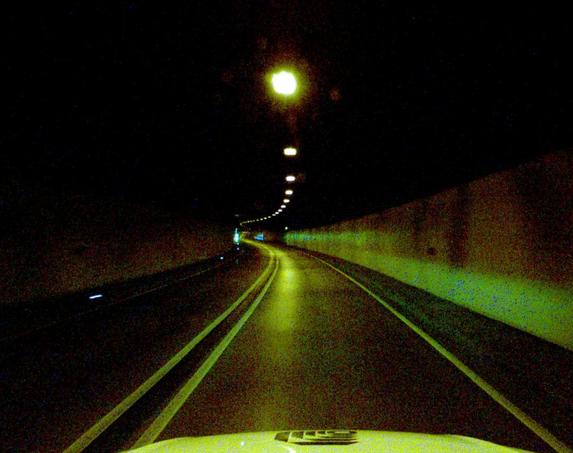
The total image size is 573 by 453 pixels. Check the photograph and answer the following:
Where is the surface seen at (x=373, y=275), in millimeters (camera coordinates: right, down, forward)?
(3561, 1906, 19800)

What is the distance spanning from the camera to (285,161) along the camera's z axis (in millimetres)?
21920

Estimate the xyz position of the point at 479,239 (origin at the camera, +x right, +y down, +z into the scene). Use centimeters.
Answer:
(383, 27, 974)

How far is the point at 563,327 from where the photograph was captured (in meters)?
6.41

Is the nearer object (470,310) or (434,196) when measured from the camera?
(470,310)

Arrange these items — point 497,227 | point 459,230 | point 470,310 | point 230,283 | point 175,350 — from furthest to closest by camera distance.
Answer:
point 230,283
point 459,230
point 470,310
point 497,227
point 175,350

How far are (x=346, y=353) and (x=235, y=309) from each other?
5046 millimetres

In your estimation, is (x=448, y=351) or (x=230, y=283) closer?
(x=448, y=351)

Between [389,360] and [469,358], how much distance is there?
106 cm

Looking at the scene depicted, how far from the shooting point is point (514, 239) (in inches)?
317

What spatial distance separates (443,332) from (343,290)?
6988mm

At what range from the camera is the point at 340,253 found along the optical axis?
37.3 m

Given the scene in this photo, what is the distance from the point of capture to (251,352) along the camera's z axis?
6952mm

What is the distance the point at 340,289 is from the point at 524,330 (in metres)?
8.25

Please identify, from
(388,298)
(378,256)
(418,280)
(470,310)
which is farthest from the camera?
(378,256)

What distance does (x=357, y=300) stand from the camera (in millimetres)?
12550

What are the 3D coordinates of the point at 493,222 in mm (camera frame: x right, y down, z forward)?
(3825, -77, 9048)

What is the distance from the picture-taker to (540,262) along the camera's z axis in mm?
7107

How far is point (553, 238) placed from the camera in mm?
6783

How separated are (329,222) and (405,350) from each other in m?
38.7

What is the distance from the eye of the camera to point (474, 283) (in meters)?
9.86

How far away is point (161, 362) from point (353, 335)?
10.1 ft

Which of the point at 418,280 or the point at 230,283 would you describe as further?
the point at 230,283
